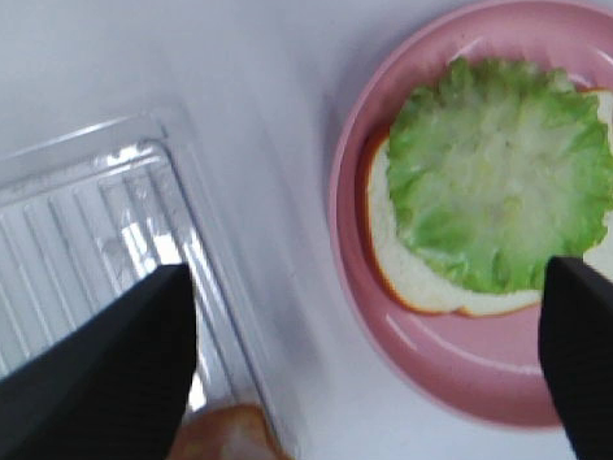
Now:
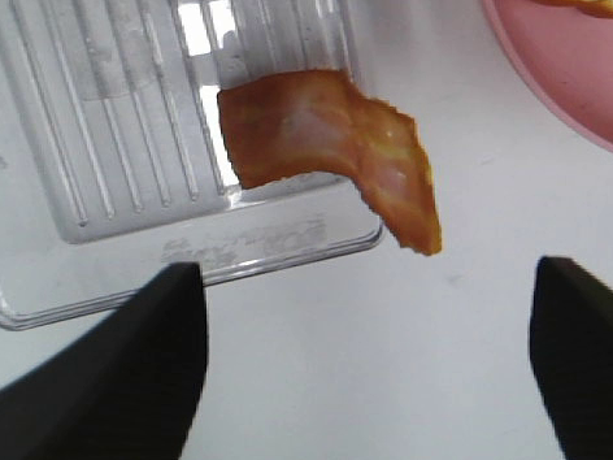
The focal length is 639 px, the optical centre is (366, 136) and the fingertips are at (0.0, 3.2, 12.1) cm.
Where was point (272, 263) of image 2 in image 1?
out of view
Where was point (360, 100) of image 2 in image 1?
[280, 455]
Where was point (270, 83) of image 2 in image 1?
[208, 421]
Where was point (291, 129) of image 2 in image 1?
[229, 454]
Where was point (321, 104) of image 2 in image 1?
[252, 430]
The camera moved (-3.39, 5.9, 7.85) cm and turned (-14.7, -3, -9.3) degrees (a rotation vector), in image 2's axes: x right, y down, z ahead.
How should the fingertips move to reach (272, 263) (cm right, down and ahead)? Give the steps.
Same point in image 1: out of view, so can't triangulate
Depth by eye ~ 21.8 cm
Right of the camera = (x - centre x) * depth / focal length = (272 - 366) * 21.8 / 639 = -3.2 cm
Down from the camera = (y - centre y) * depth / focal length = (263 - 136) * 21.8 / 639 = 4.3 cm
Offset = (right, down, depth) - fingertips = (-3.2, 4.3, 21.8) - (0.0, 3.2, 12.1) = (-3.2, 1.1, 9.7) cm
Would closing now pinch that exact spot? no
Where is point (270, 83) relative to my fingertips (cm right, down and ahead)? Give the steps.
Same point in image 1: (208, 421)
Lens distortion: small
Without the rotation = (208, 421) rotated by (14.7, 3, 9.3) degrees = (225, 216)
Shift in y = 216 - 83 = 133 px
Pixels from centre = 216 - 136 = 80 px
Depth = (focal length * move down - pixels from centre * move ahead) / shift = (639 * 5.9 - 80 * 7.85) / 133 = (3770.1 - 628) / 133 = 3142.1 / 133 = 23.6 cm
Right of the camera = (x - centre x) * depth / focal length = (270 - 366) * 23.6 / 639 = -3.5 cm
Down from the camera = (y - centre y) * depth / focal length = (83 - 136) * 23.6 / 639 = -2.0 cm
Offset = (right, down, depth) - fingertips = (-3.5, -2.0, 23.6) - (0.0, 3.2, 12.1) = (-3.5, -5.2, 11.5) cm
Would closing now pinch that exact spot? no
